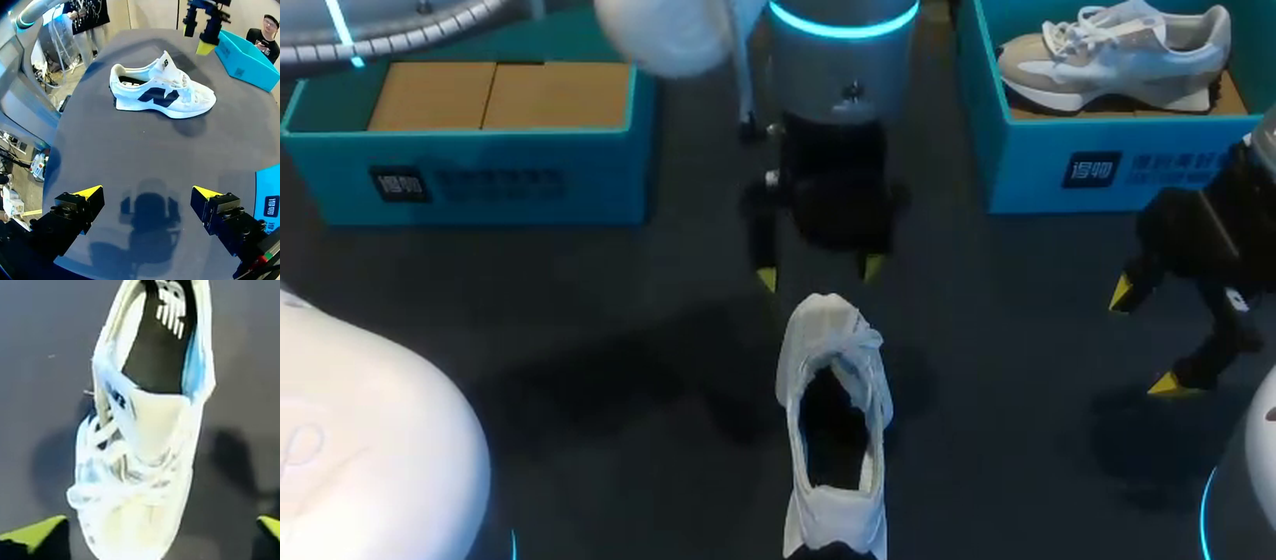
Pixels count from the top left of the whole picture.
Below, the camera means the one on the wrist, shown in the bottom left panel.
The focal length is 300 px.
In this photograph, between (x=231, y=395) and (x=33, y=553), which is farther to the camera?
(x=231, y=395)

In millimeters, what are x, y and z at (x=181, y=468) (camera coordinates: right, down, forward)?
(29, 34, 207)

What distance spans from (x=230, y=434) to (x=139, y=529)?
13.6cm

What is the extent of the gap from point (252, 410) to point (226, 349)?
0.071m

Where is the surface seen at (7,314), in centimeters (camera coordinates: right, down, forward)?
(-15.5, -12.0, 30.3)

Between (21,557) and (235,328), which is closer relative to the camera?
(21,557)

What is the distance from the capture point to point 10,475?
29.7cm

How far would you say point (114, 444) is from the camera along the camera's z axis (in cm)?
20.5

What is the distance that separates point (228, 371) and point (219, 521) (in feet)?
0.517

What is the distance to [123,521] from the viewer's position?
22.4cm

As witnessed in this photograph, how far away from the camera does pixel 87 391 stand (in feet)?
0.976

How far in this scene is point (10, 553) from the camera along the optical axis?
7.5 centimetres

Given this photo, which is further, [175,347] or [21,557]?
[175,347]

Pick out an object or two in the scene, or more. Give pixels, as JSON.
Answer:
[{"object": "white shoe", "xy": [147, 414]}]

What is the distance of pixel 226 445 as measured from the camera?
0.292 m

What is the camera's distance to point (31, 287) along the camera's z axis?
0.303m

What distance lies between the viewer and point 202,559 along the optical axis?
0.949 ft

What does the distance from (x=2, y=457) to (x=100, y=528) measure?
0.144 meters
